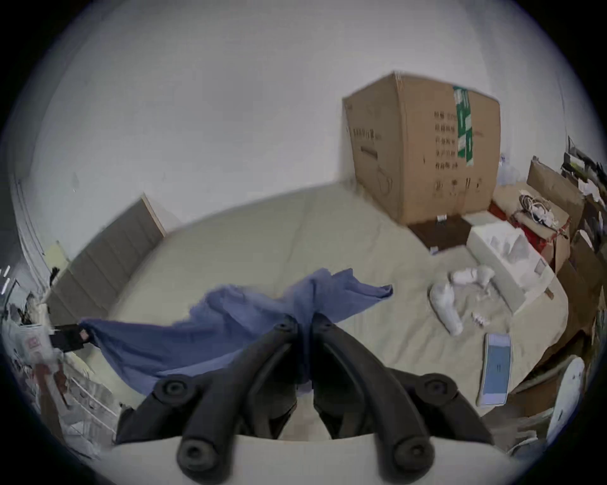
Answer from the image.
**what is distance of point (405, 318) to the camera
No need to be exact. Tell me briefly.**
Depth: 33 centimeters.

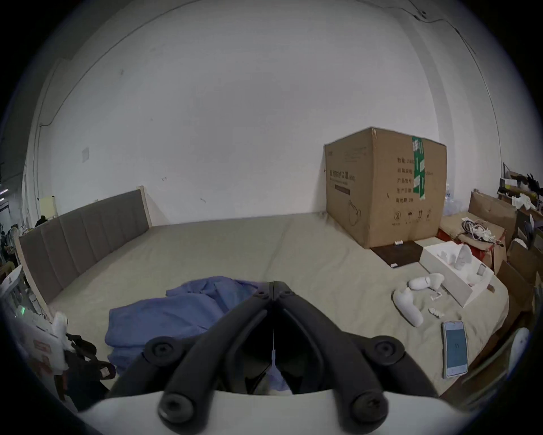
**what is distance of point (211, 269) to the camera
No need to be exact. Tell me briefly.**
Depth: 56 centimeters.

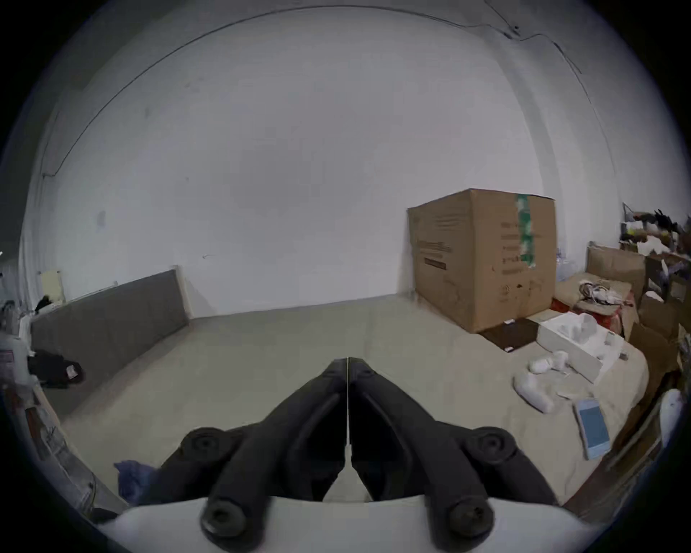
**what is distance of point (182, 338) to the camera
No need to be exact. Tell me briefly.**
Depth: 82 centimeters.

